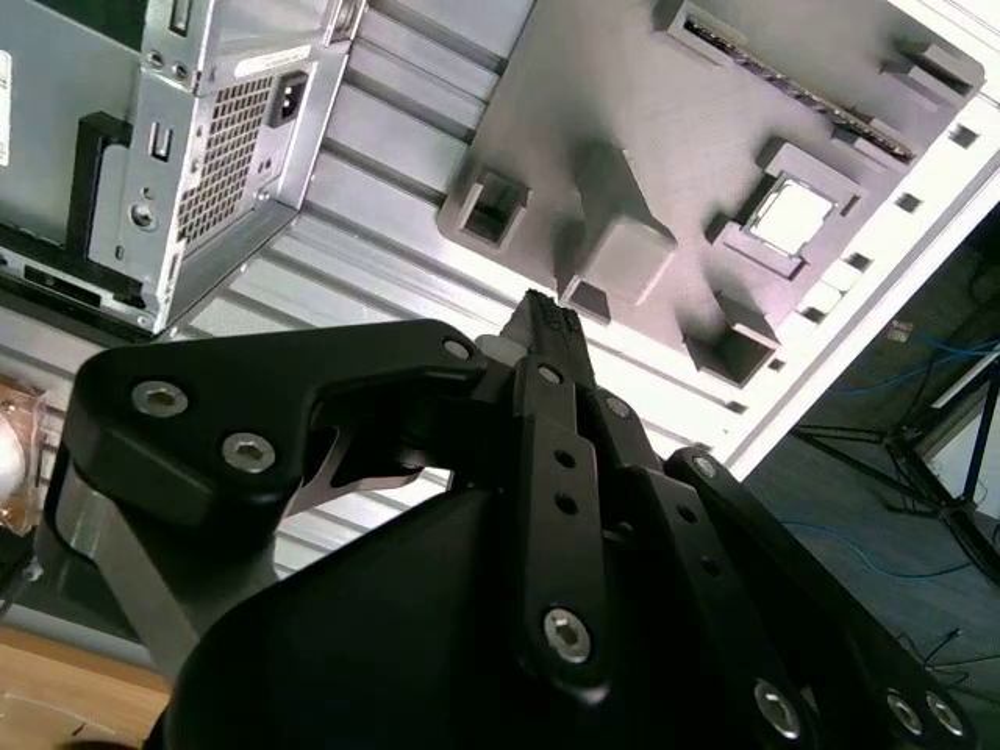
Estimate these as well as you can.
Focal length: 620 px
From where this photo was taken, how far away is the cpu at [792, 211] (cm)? roughly 33.5 cm
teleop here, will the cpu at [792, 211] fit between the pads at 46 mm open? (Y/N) Y
